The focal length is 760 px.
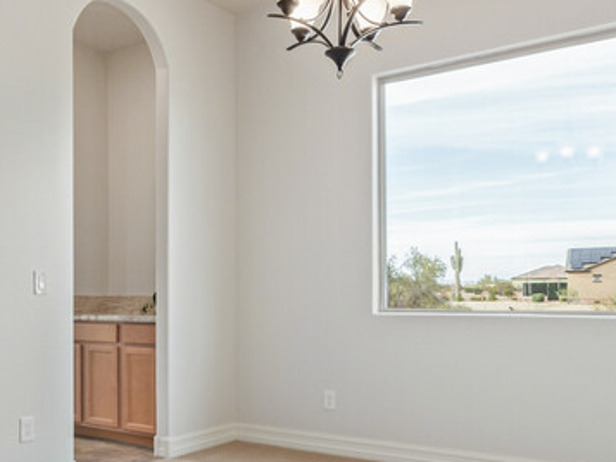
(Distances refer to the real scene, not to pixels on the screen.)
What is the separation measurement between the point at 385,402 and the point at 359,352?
0.35 meters

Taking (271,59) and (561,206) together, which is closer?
(561,206)

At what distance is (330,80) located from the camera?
507 centimetres

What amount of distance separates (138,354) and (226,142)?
5.25 feet

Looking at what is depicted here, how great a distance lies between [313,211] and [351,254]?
40 centimetres

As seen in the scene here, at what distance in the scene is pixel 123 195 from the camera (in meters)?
6.59

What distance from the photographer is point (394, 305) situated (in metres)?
4.87

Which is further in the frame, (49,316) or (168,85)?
(168,85)

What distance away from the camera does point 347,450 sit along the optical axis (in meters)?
4.83

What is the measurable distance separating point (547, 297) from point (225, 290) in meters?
2.09

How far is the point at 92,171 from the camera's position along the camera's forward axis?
6.55 metres

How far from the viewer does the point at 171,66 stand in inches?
193

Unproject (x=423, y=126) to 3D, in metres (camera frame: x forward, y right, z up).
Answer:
(4.86, 0.69, 0.63)

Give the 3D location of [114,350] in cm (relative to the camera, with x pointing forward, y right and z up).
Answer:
(512, -135, -84)

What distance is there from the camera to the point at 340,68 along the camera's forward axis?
3258 millimetres

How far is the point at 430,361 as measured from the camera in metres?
4.60

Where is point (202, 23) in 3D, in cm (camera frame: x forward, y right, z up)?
(524, -73, 140)

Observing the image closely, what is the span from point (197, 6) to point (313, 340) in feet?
7.77

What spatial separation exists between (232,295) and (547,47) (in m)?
2.50

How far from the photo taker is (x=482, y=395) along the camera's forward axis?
14.5ft
